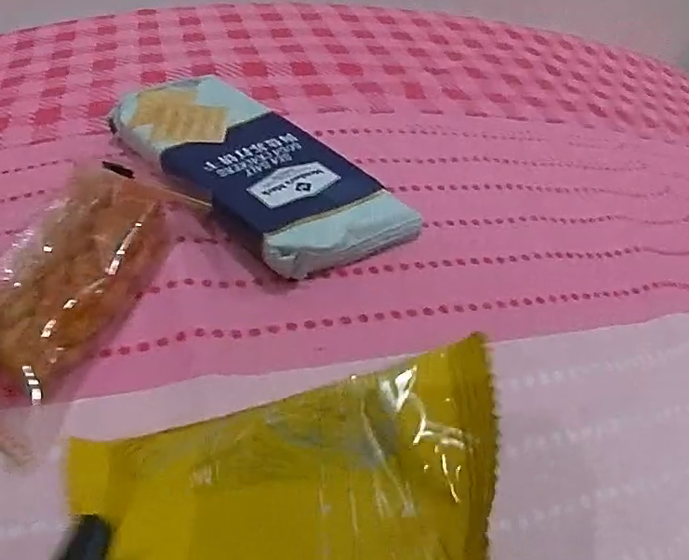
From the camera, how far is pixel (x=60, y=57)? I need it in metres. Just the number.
0.285
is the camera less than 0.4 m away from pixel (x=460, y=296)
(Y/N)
Y
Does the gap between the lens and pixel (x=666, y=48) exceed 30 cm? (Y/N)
Y
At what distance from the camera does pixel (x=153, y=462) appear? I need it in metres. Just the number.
0.110
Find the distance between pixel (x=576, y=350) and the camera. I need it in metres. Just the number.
0.176
